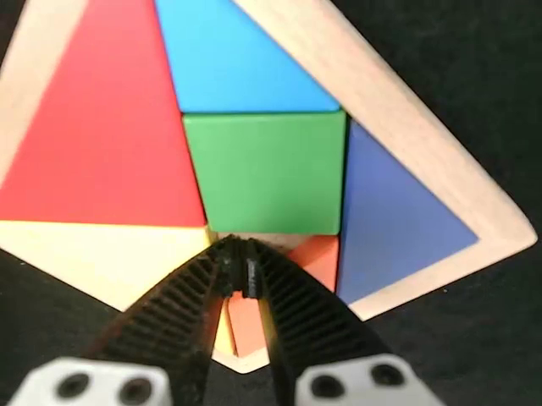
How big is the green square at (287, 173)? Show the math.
True size ≈ 3.8 cm
Endpoints: (197, 175), (342, 172)
Apparent size = √((342 − 197)² + (175 − 172)²) = 145 px
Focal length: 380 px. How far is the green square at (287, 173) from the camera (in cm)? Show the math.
Depth = focal length × true size ÷ apparent size = 380 × 3.8 ÷ 145 = 10.0 cm
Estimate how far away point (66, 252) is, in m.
0.128
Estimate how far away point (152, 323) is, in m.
0.091
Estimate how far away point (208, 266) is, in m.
0.113
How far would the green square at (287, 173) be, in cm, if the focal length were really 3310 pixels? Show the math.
Depth = focal length × true size ÷ apparent size = 3310 × 3.8 ÷ 145 = 86.7 cm
